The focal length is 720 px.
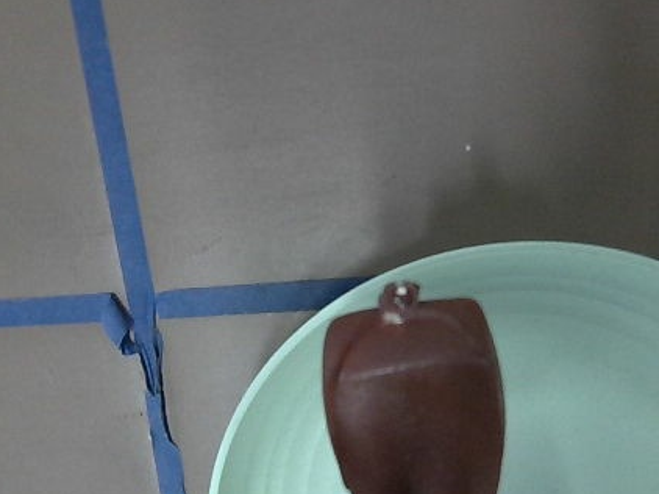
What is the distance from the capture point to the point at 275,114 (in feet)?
0.82

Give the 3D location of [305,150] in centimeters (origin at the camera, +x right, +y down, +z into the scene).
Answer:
(-0.8, -3.3, 25.1)

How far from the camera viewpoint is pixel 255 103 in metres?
0.25

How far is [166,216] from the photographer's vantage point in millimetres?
264

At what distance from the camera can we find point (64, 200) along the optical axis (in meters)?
0.27

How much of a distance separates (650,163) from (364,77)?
97mm

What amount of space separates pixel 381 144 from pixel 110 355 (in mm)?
130

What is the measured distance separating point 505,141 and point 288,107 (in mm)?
74

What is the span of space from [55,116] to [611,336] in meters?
0.21

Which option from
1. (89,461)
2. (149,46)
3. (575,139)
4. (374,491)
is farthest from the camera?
(89,461)

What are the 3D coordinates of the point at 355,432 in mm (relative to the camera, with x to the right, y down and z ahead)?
(5, 39, 149)

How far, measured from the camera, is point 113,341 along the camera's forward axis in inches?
10.88

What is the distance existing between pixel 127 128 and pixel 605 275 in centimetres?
17.0

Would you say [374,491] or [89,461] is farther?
[89,461]

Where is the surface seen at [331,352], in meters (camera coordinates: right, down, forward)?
(0.001, 0.023, 0.157)

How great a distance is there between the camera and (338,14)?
0.792 ft

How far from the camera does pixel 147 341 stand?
274 millimetres

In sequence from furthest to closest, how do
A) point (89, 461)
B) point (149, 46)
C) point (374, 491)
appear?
point (89, 461) → point (149, 46) → point (374, 491)

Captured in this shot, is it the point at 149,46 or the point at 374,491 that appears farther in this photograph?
the point at 149,46

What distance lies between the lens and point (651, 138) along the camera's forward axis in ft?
0.75

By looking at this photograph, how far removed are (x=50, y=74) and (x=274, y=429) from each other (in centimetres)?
14.7

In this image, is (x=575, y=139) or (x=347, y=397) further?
(x=575, y=139)

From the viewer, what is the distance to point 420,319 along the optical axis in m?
0.16
